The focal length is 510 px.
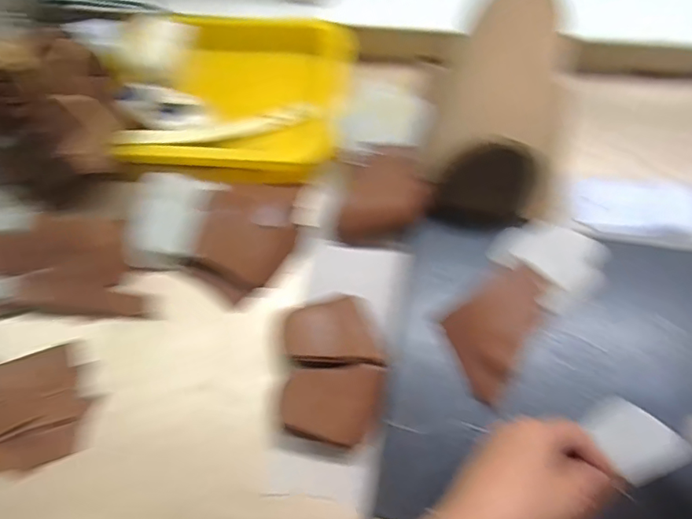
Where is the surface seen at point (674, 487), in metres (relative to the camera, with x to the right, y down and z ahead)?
(0.239, 0.167, 0.371)

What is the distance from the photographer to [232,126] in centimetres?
54.8

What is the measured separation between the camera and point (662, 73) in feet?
1.775

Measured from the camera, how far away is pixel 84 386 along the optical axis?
1.490 ft

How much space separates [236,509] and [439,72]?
1.521ft

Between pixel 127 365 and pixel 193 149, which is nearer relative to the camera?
pixel 127 365

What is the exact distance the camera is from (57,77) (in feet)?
1.586

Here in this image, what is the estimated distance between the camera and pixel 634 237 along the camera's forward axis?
48.3 cm

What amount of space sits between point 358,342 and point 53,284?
292 millimetres

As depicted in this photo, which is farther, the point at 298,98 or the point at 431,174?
the point at 298,98

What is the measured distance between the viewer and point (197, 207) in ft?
1.625

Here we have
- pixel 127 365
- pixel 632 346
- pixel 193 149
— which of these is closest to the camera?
pixel 632 346

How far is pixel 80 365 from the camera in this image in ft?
1.517

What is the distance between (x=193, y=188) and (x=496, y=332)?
315 mm

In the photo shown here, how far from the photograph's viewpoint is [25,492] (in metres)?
0.419

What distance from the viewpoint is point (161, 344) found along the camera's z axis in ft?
1.549

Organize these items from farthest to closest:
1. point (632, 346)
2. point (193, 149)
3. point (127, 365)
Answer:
point (193, 149)
point (127, 365)
point (632, 346)

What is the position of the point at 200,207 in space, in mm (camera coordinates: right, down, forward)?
(-141, -50, 496)

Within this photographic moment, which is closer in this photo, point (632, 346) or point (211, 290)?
point (632, 346)

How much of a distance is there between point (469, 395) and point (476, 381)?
13 mm

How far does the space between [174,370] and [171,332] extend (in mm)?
37

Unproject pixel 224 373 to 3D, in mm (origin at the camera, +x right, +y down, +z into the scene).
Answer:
(-109, 102, 458)

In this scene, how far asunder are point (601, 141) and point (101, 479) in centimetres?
56.3
